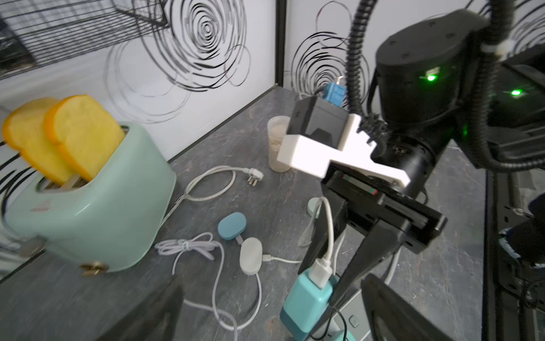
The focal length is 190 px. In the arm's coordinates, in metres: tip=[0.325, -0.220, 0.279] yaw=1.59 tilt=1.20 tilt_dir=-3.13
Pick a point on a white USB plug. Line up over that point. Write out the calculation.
White USB plug: at (319, 271)
Spot straight below the gripper: (271, 331)
Error right in the image ≈ 0.038 m
Error up in the image ≈ 0.019 m
Image right, in the arm's axes = (cos(yaw), sin(yaw)) = (cos(1.59), sin(1.59)) = (-0.019, 1.000)
Image up, in the arm's axes = (-sin(yaw), cos(yaw)) = (-1.000, -0.019)
Move = error right * image right + error up * image up = 0.038 * (-0.019, 1.000) + 0.019 * (-1.000, -0.019) = (-0.020, 0.038) m
Target = tip + move = (0.325, -0.220) + (-0.020, 0.038) = (0.305, -0.182) m
Distance to move = sqrt((-0.020)^2 + 0.038^2) = 0.043 m
Lined up to begin with (within 0.02 m)? 0.043 >= 0.02, so no
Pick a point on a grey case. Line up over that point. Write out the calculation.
Grey case: at (251, 256)
Spot straight below the gripper: (271, 331)
Error right in the image ≈ -0.036 m
Error up in the image ≈ 0.101 m
Image right, in the arm's axes = (cos(yaw), sin(yaw)) = (cos(1.59), sin(1.59)) = (-0.019, 1.000)
Image up, in the arm's axes = (-sin(yaw), cos(yaw)) = (-1.000, -0.019)
Move = error right * image right + error up * image up = -0.036 * (-0.019, 1.000) + 0.101 * (-1.000, -0.019) = (-0.100, -0.038) m
Target = tip + move = (0.325, -0.220) + (-0.100, -0.038) = (0.225, -0.258) m
Distance to move = sqrt((-0.100)^2 + (-0.038)^2) = 0.107 m
Lined up to begin with (within 0.02 m)? 0.107 >= 0.02, so no
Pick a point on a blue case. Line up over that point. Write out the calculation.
Blue case: at (232, 226)
Spot straight below the gripper: (271, 331)
Error right in the image ≈ -0.078 m
Error up in the image ≈ 0.157 m
Image right, in the arm's axes = (cos(yaw), sin(yaw)) = (cos(1.59), sin(1.59)) = (-0.019, 1.000)
Image up, in the arm's axes = (-sin(yaw), cos(yaw)) = (-1.000, -0.019)
Move = error right * image right + error up * image up = -0.078 * (-0.019, 1.000) + 0.157 * (-1.000, -0.019) = (-0.156, -0.081) m
Target = tip + move = (0.325, -0.220) + (-0.156, -0.081) = (0.169, -0.301) m
Distance to move = sqrt((-0.156)^2 + (-0.081)^2) = 0.176 m
Lined up to begin with (within 0.02 m)? 0.176 >= 0.02, so no
